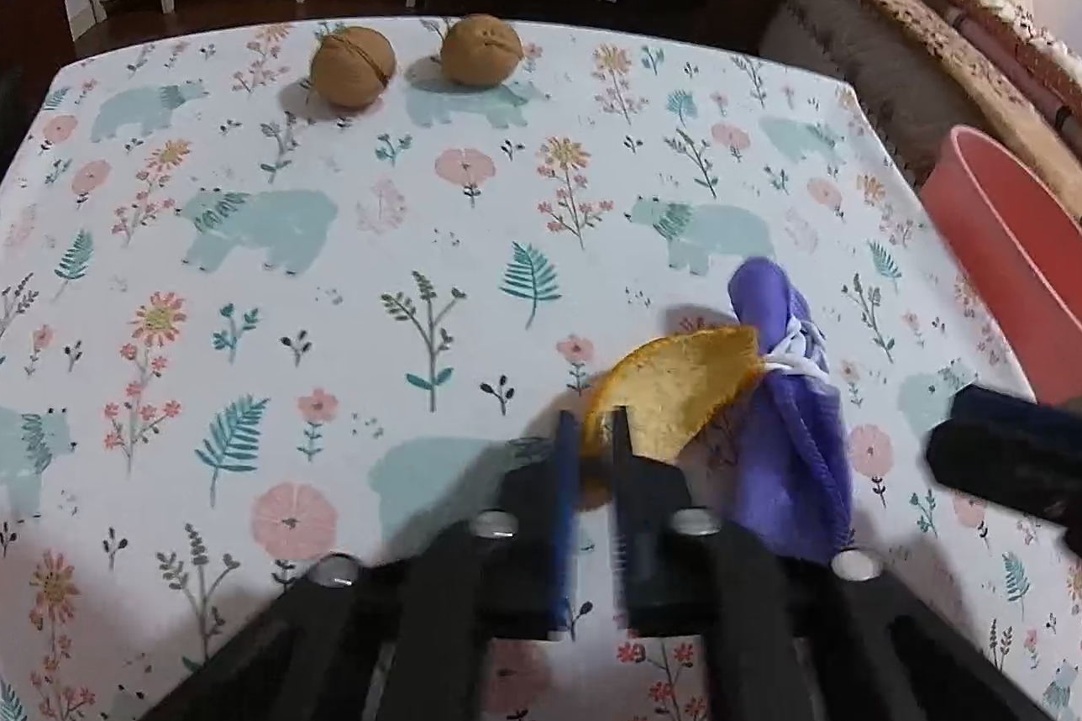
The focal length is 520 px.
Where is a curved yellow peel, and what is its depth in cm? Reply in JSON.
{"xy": [671, 383], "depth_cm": 14.1}
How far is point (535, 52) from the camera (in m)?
0.244
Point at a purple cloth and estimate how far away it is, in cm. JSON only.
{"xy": [792, 486], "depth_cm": 12.4}
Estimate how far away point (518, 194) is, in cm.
18.9
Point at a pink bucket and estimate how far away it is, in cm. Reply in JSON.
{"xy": [1016, 243], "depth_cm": 21.0}
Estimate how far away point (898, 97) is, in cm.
76.7
